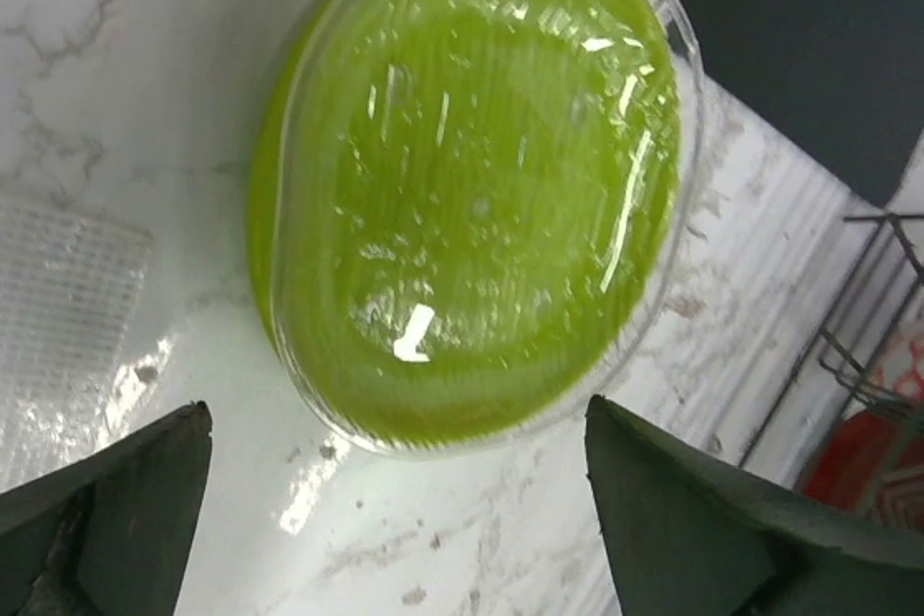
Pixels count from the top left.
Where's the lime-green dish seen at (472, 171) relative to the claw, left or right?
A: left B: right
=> B
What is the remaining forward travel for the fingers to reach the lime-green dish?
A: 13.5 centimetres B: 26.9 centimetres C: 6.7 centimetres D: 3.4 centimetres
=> C
